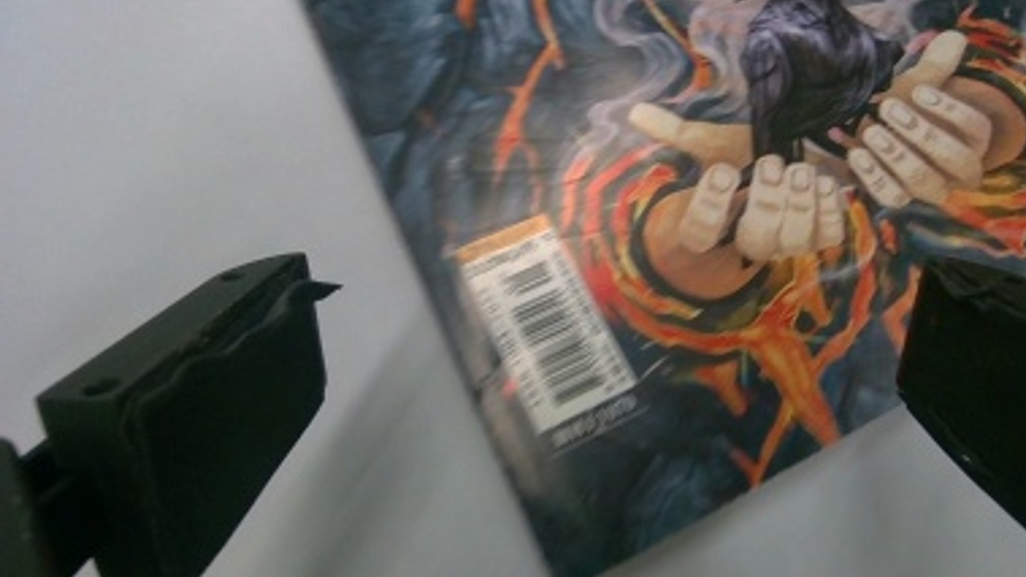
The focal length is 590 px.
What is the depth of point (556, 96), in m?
0.143
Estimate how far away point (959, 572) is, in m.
0.112
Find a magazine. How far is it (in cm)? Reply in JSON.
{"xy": [705, 239], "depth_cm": 13.2}
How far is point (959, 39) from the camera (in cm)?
15.1
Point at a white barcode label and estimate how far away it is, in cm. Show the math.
Pixel: (548, 326)
Edge pixels: (493, 233), (588, 410)
Span in the image = √((588 − 493)² + (410 − 233)²) = 201 px
Real span ≈ 4.3 cm
Distance = focal length × real span ÷ span in the image = 590 × 4.3 ÷ 201 = 12.6 cm
